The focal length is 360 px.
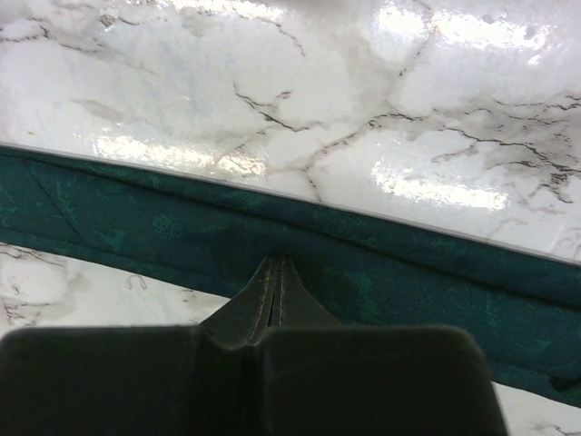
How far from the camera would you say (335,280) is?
0.152 meters

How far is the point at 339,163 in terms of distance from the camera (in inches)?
5.33

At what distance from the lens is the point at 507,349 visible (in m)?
0.154

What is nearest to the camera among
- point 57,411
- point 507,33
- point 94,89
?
point 57,411

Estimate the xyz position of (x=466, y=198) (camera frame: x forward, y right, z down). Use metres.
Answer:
(0.136, 0.066, -0.008)

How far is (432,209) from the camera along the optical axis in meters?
0.139

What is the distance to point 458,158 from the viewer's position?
0.130 meters

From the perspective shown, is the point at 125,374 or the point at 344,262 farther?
the point at 344,262

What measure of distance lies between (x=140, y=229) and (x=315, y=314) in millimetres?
98

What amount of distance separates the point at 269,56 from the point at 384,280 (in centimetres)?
9.7

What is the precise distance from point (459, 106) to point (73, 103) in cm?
14.3

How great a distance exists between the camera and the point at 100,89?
0.435 feet

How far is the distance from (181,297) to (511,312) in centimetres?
14.6

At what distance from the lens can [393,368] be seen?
0.032 m

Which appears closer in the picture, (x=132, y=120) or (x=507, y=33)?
(x=507, y=33)

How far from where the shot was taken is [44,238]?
0.161 metres

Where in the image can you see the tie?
(163, 226)

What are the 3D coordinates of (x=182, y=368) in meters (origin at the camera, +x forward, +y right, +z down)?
(0.034, -0.011, 0.014)
